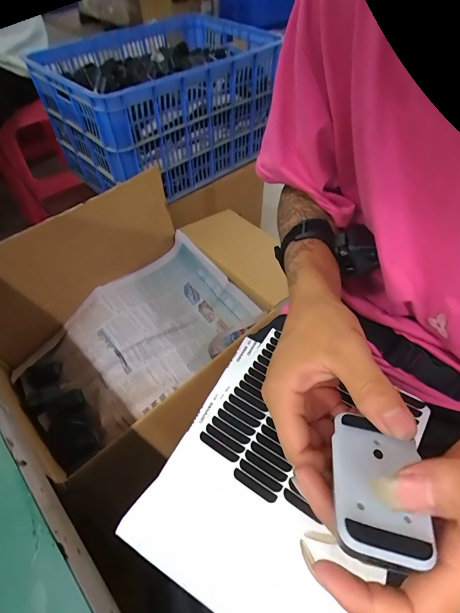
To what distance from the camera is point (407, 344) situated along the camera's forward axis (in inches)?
13.10

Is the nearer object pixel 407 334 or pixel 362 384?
pixel 362 384

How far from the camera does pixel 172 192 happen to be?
91.2cm

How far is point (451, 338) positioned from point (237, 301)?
0.55 m

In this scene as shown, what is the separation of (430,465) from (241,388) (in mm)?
197

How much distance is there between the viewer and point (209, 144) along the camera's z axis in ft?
3.00

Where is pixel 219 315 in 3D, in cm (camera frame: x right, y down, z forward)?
(-2.5, 2.2, 82.8)

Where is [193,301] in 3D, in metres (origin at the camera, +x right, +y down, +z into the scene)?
(-0.093, -0.011, 0.854)

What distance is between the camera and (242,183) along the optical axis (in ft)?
3.57

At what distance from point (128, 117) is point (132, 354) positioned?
0.50 metres

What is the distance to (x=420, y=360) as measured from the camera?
32.5 cm

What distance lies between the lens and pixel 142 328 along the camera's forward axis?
2.494 feet

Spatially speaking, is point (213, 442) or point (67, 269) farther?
point (67, 269)

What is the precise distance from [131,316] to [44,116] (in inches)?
46.32

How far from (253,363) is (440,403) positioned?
18.0cm

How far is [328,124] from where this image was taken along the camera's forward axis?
301 millimetres

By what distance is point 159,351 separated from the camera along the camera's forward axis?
760 mm

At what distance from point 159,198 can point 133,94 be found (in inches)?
8.44

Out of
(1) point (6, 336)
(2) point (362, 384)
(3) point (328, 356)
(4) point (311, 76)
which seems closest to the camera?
(2) point (362, 384)

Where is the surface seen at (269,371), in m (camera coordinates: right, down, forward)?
(0.028, 0.045, 0.236)

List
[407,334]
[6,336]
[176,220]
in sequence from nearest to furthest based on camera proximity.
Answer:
[407,334]
[6,336]
[176,220]

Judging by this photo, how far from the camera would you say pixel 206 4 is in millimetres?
2185

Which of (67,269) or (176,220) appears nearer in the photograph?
(67,269)
